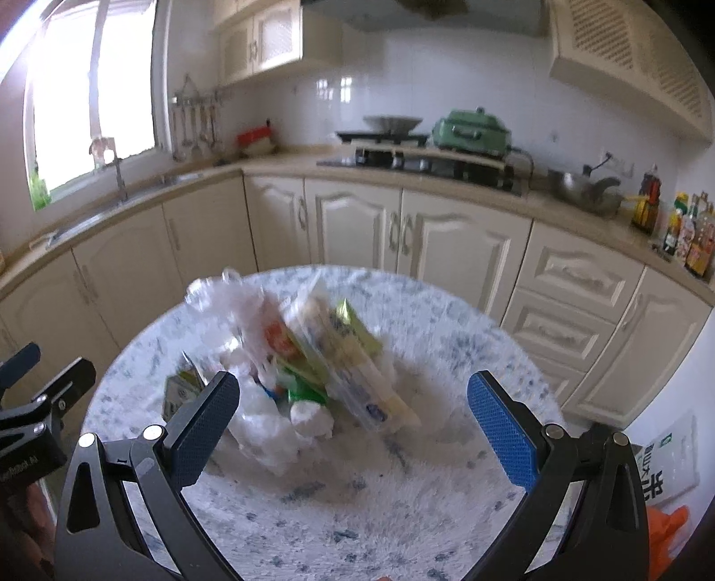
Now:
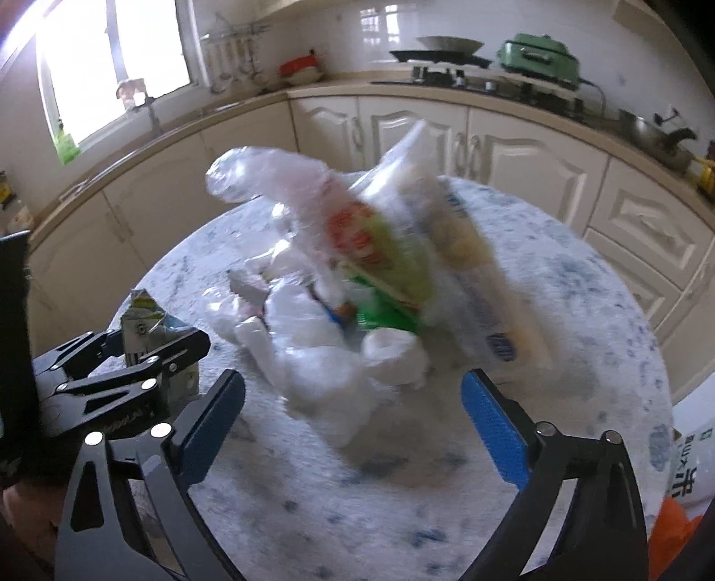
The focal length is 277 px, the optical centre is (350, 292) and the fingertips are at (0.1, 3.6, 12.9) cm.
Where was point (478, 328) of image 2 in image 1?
[357, 402]
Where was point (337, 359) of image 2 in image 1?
[273, 421]
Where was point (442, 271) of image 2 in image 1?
[331, 369]
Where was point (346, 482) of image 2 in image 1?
[285, 499]
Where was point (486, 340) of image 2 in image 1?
[365, 409]
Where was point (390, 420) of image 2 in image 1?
[311, 459]
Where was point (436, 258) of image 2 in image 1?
[327, 362]
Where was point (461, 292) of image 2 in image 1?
[344, 381]
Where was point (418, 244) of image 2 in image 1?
[316, 354]
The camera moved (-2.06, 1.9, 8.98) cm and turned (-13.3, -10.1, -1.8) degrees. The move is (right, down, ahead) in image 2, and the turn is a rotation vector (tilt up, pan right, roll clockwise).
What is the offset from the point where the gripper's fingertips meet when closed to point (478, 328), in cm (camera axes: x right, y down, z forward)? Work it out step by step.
Match in image 1: (357, 402)
Lens distortion: too large to triangulate
Depth by eye ≈ 12.2 cm
Right of the camera ≈ 6.2 cm
Down from the camera ≈ 1.7 cm
From the fingertips = (right, down, depth) - fingertips = (6.2, 1.7, 12.2) - (0.1, 3.6, 12.9) = (6.1, -1.9, -0.7) cm
If I closed now, would that point be between the fingertips? no
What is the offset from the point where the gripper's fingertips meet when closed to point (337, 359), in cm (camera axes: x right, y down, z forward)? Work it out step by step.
Match in image 1: (273, 421)
Lens distortion: too large to triangulate
Depth by eye ≈ 13.0 cm
Right of the camera = (x - centre x) · depth / focal length = (337 - 350) · 13.0 / 277 = -0.6 cm
Down from the camera = (y - centre y) · depth / focal length = (359 - 292) · 13.0 / 277 = 3.1 cm
From the fingertips = (right, down, depth) - fingertips = (-0.6, 3.1, 13.0) - (0.1, 3.6, 12.9) = (-0.7, -0.5, 0.1) cm
If I closed now, would that point be between the fingertips? yes
